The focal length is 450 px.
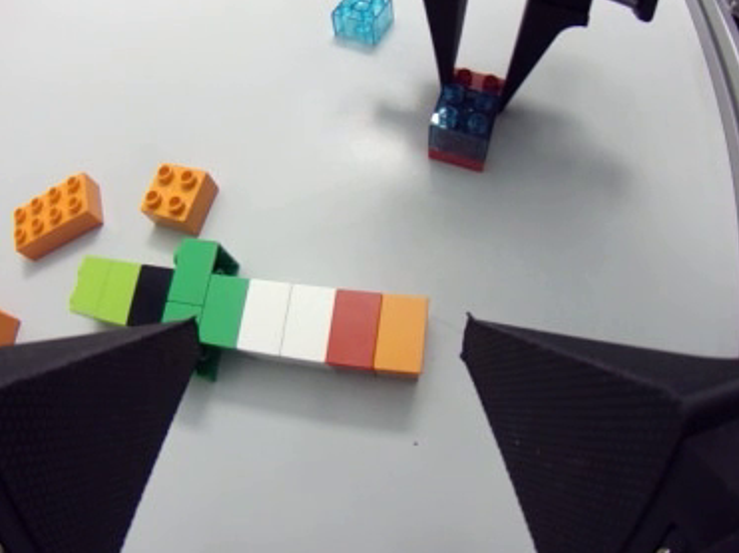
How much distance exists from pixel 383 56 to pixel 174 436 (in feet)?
0.833

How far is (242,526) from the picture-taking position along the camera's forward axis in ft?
0.609

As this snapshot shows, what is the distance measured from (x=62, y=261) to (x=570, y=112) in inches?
12.91

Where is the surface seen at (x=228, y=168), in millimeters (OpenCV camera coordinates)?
(-81, -62, 246)

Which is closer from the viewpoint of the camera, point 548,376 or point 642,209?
point 548,376

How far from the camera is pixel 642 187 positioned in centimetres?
22.4

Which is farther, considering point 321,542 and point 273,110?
point 273,110

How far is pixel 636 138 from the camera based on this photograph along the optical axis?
0.234 m

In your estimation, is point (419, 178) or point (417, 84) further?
point (417, 84)

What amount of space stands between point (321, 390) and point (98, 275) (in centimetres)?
12.3

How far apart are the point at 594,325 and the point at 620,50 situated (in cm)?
20.0

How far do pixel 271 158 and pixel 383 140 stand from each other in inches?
2.53

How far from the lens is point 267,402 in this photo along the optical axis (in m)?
0.205

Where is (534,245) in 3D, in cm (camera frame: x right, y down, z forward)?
(8.4, -1.4, 21.9)

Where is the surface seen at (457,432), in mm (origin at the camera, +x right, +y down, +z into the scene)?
(40, 71, 195)

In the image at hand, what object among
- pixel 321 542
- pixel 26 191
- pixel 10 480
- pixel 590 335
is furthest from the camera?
pixel 26 191

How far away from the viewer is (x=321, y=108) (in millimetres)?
255

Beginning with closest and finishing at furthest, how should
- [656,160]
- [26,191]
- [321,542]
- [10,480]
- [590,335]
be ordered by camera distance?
[10,480]
[321,542]
[590,335]
[656,160]
[26,191]

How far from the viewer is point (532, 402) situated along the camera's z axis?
0.086m

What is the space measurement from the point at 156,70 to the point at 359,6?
0.511 ft

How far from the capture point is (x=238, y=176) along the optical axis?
24.4cm

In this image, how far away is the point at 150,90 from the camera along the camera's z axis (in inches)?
10.75

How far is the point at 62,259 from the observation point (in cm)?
23.6
